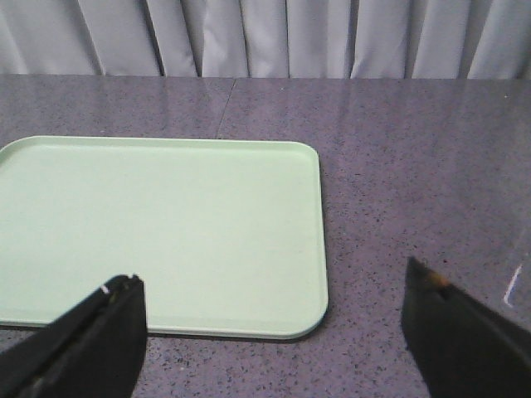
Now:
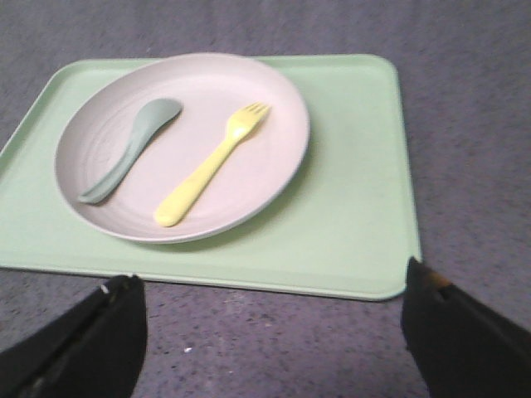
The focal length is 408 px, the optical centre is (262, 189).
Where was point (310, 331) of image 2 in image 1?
[223, 372]
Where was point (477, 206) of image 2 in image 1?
[382, 261]
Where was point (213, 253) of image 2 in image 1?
hidden
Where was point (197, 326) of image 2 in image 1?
hidden
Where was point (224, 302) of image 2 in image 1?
hidden
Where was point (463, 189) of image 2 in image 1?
[370, 248]
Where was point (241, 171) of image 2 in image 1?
[174, 229]
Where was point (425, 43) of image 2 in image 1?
[343, 137]
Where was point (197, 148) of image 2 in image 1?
[135, 209]
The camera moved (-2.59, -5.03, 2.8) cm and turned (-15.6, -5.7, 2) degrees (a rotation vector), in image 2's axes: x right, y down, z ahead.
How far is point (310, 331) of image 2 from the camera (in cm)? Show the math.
In image 1: (223, 372)
Lens distortion: small
Corrected for the turn = (223, 372) rotated by (15.6, 5.7, -2) degrees = (269, 250)
Shift in y = 250 - 331 = -81 px
Pixels from centre = 250 - 189 = 61 px
Depth = (focal length · move down - pixels from centre · move ahead) / shift = (408 · (-5.03) - 61 · 2.8) / (-81) = (-2052.24 - 170.8) / (-81) = -2223.04 / (-81) = 27.4 cm
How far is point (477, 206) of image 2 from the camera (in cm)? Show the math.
In image 1: (382, 261)
Lens distortion: small
Corrected for the turn = (382, 261) rotated by (15.6, 5.7, -2) degrees = (427, 144)
Shift in y = 144 - 206 = -62 px
Pixels from centre = 144 - 189 = -45 px
Depth = (focal length · move down - pixels from centre · move ahead) / shift = (408 · (-5.03) - (-45) · 2.8) / (-62) = (-2052.24 - (-126)) / (-62) = -1926.24 / (-62) = 31.1 cm
